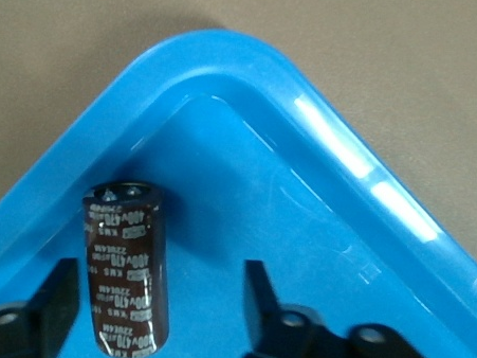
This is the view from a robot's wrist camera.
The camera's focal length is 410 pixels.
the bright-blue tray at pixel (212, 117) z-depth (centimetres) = 15.7
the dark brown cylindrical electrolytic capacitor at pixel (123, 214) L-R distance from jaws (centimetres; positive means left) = 1.0
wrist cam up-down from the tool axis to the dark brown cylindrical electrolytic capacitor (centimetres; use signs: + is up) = 3.9
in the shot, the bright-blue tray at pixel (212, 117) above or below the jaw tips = above
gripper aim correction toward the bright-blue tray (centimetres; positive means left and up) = -2.0, 7.0
